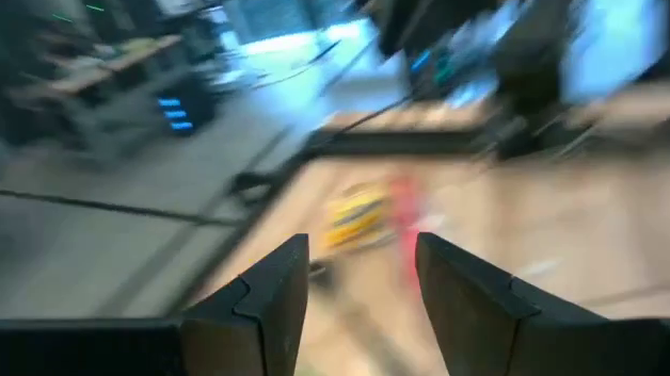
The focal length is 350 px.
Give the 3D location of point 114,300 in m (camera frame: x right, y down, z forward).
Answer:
(-1.130, 0.580, 1.755)

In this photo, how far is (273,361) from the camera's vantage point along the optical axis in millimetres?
65

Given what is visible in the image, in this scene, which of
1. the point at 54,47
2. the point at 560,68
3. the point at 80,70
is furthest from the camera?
the point at 54,47

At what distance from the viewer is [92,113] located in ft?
9.664

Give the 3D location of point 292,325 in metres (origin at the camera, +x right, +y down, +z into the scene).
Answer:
(-0.010, 0.032, 0.080)

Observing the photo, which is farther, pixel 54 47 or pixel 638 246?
pixel 54 47

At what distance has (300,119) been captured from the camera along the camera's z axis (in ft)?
10.113

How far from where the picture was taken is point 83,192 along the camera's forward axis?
9.829ft

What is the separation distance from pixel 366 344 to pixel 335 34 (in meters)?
4.986

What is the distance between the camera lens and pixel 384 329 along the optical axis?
0.338m

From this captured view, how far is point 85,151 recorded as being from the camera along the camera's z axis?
3.170 m

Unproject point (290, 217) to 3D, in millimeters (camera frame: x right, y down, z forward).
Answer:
(-67, 46, 528)

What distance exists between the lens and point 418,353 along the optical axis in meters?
0.311

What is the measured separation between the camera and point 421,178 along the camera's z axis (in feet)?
1.718

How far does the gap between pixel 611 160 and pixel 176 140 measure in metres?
3.699

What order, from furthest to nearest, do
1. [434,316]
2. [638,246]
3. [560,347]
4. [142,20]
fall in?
[142,20] → [638,246] → [434,316] → [560,347]

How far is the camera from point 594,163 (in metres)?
0.448

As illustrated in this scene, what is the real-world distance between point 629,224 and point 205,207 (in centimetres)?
226.1

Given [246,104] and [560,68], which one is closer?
[560,68]

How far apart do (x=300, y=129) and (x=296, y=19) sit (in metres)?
2.697

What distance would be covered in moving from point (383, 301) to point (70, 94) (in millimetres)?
3384

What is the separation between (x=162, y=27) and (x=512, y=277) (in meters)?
4.328

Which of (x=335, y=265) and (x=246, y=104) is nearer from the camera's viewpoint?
(x=335, y=265)
